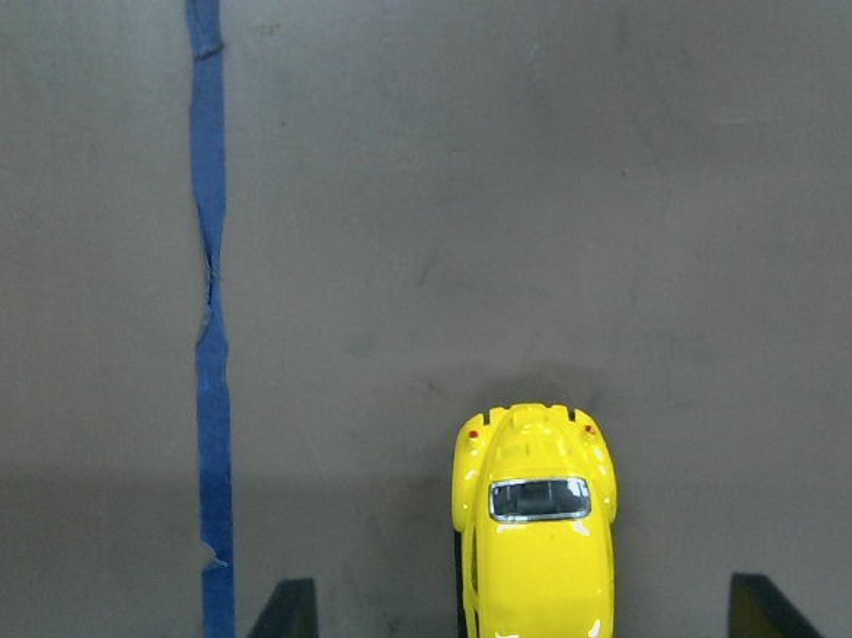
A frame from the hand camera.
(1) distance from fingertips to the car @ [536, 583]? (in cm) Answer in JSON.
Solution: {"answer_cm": 1.1}
